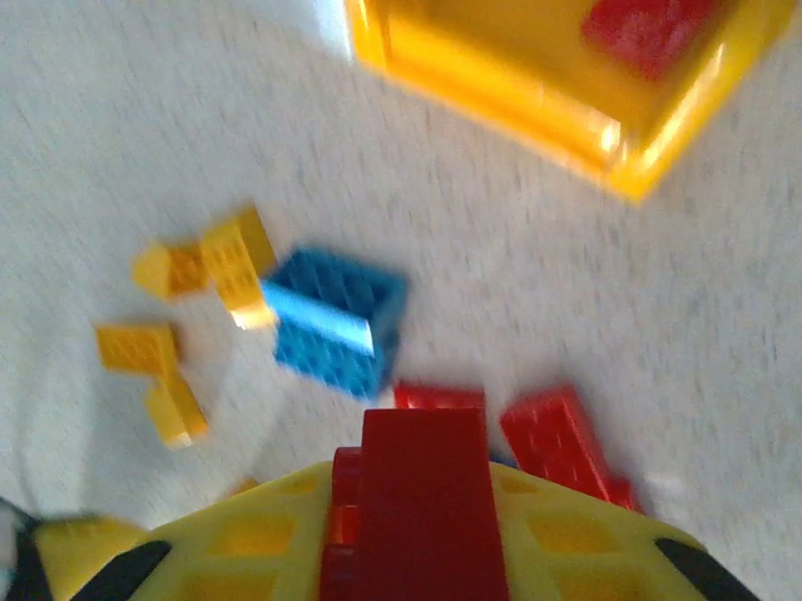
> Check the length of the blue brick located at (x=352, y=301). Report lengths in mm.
Roughly 66 millimeters.
